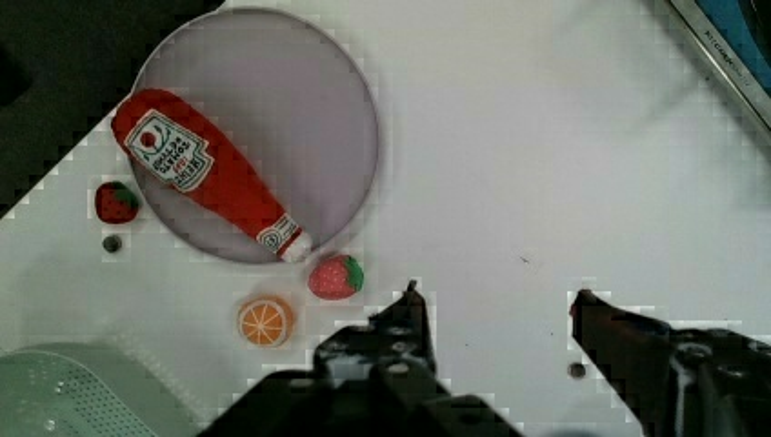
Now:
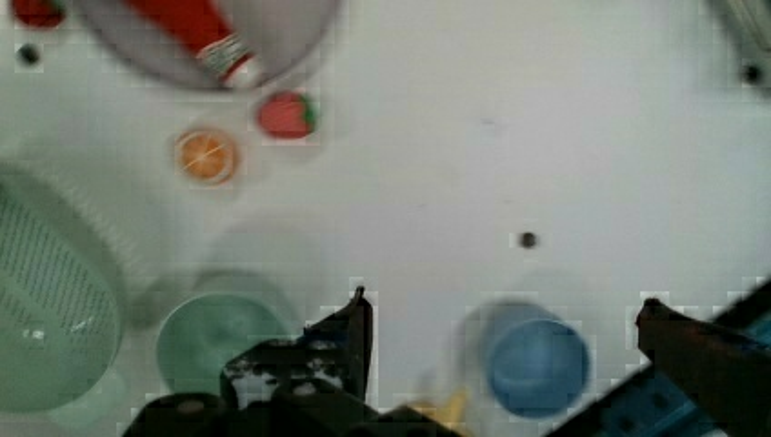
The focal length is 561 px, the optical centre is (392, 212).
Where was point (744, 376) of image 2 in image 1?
on the gripper
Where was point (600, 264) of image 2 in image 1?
[529, 81]
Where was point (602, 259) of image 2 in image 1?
[530, 76]
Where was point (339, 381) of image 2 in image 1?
on the gripper
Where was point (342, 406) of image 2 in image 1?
on the gripper
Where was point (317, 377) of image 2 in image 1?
on the gripper
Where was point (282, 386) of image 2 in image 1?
on the gripper
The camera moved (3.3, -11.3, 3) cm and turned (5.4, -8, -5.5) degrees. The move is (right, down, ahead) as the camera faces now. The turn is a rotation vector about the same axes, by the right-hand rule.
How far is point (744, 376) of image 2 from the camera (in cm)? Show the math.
Match in image 1: it moves with the camera, so can't triangulate
Depth by eye ≈ 12.5 cm
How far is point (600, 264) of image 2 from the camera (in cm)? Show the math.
Match in image 1: (529, 81)
Lens distortion: small
Corrected for the turn = (529, 81) rotated by (-5.4, 8, 5.5) degrees = (622, 149)
Disparity in y = 149 - 264 = -115 px
Pixels from centre = 149 - 212 = -63 px
Depth = (focal length * move down - pixels from centre * move ahead) / disparity = (561 * (-11.3) - (-63) * 3) / (-115) = (-6339.3 - (-189)) / (-115) = -6150.3 / (-115) = 53.5 cm
